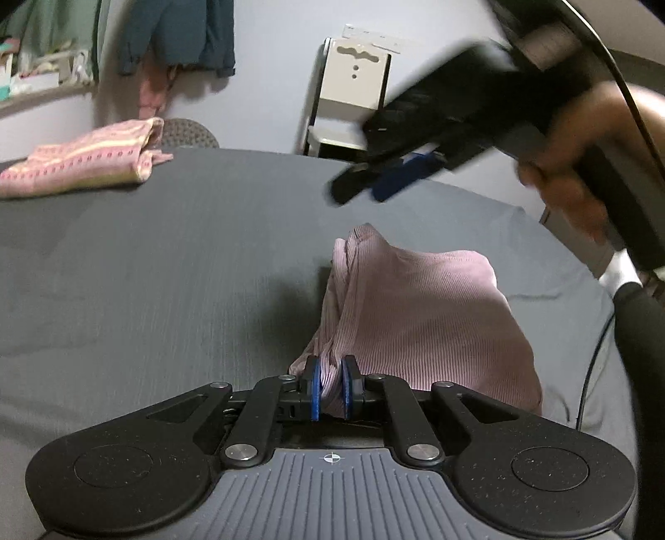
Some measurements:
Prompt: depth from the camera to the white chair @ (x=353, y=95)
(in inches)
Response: 52.0 inches

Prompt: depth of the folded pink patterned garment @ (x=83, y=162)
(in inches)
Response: 10.8 inches

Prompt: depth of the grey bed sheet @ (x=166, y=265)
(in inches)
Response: 8.6 inches

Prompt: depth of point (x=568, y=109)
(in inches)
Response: 3.4 inches

